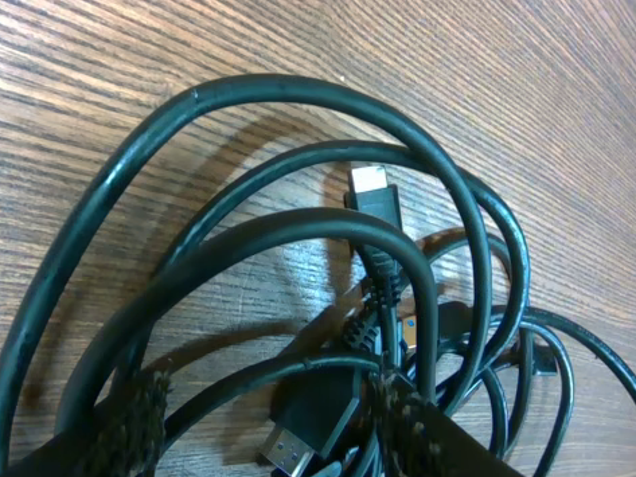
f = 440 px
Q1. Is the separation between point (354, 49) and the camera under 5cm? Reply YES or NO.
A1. NO

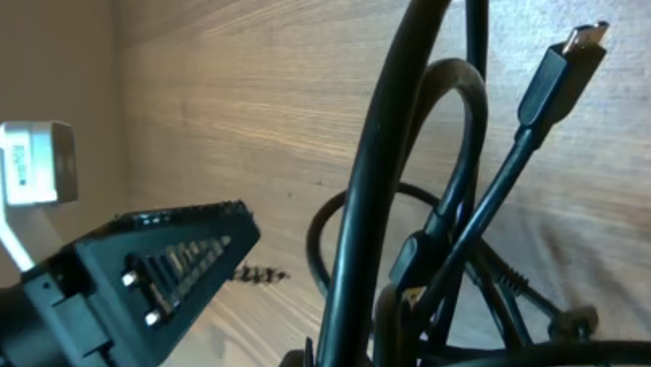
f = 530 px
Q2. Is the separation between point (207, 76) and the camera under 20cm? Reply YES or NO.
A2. NO

